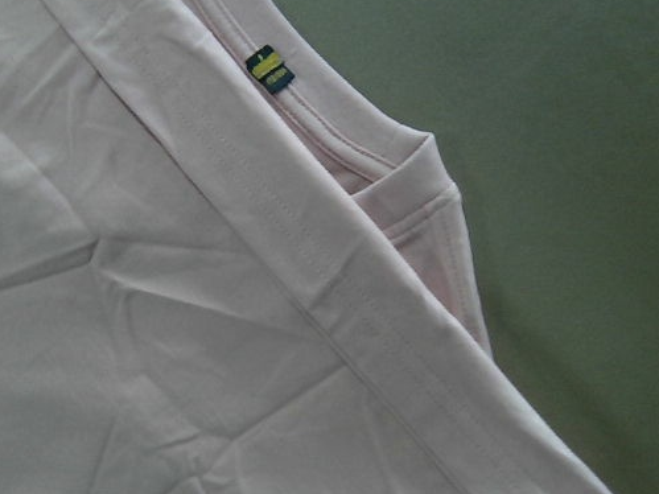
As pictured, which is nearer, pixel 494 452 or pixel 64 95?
pixel 494 452

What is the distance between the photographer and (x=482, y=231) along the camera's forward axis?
21.7 centimetres

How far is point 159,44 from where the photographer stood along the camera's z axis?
0.746 feet

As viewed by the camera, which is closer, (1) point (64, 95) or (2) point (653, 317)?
(2) point (653, 317)

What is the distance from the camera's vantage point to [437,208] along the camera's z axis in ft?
0.714

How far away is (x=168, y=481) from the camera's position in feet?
0.721

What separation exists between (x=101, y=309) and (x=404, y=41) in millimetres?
150

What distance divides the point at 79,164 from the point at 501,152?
0.512ft

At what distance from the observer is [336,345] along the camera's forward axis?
0.715 ft

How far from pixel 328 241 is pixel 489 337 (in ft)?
0.216

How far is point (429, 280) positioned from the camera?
0.714 feet

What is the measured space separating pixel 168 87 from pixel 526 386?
168mm

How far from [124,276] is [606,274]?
17.2 cm

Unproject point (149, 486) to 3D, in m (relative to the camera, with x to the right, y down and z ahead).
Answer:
(-0.066, 0.088, 0.220)

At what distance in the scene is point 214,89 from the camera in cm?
22.4

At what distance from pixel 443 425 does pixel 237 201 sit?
0.109 m

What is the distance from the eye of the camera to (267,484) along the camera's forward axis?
0.217 m

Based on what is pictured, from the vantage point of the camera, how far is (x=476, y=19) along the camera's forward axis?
22.3 centimetres

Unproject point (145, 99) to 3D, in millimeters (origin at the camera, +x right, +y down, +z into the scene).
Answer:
(-69, -55, 228)

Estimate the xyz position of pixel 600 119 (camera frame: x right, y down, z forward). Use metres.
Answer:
(0.093, -0.044, 0.215)
